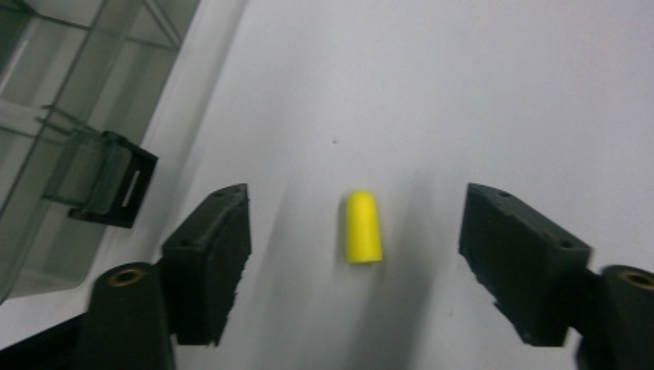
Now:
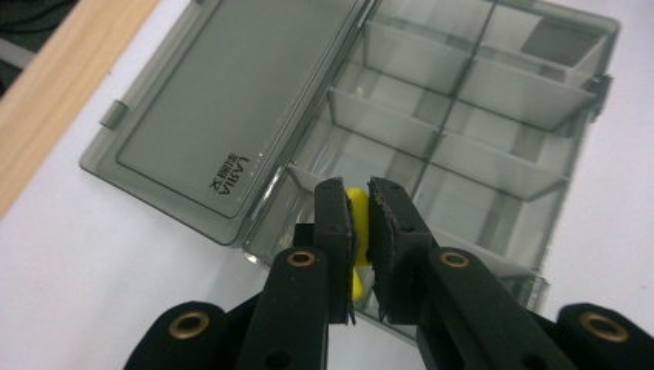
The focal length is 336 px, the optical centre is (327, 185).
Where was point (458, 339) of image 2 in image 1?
on the gripper
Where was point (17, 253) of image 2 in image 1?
out of view
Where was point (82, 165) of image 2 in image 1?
out of view
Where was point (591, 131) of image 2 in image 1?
out of view
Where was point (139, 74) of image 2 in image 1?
out of view
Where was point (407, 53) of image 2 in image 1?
out of view
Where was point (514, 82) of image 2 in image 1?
out of view
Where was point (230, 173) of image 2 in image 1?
out of view
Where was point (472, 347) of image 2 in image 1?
on the gripper
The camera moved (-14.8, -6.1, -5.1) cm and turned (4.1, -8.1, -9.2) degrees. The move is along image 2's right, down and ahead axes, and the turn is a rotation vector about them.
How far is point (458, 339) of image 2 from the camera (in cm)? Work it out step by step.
Same point in image 1: it moves with the camera, so can't triangulate
Depth by eye: about 5.4 cm
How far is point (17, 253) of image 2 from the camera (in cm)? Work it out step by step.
Same point in image 1: out of view, so can't triangulate
Depth by eye: about 21.9 cm
